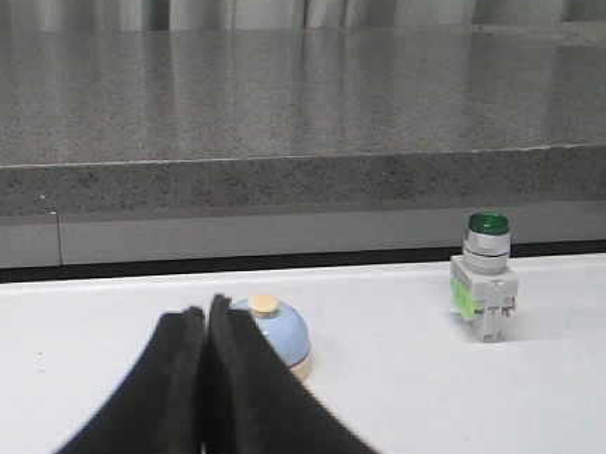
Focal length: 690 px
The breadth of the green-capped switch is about 4.1 cm.
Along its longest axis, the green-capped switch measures 8.5 cm.
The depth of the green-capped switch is 44.6 cm.
